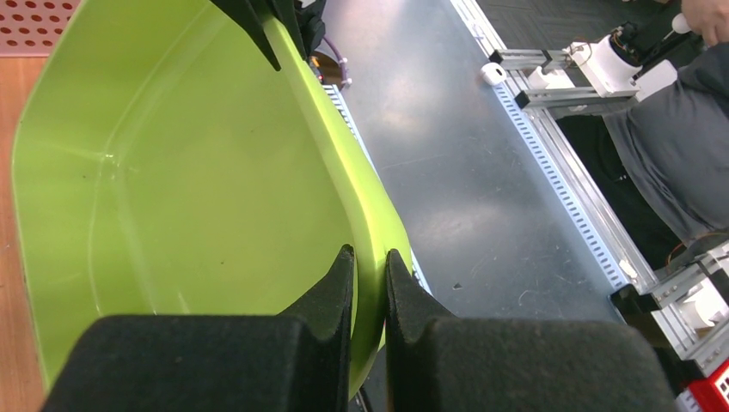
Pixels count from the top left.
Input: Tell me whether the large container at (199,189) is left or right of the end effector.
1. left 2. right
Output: 1
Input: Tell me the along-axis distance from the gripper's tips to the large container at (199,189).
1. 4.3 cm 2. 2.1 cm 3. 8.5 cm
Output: 3
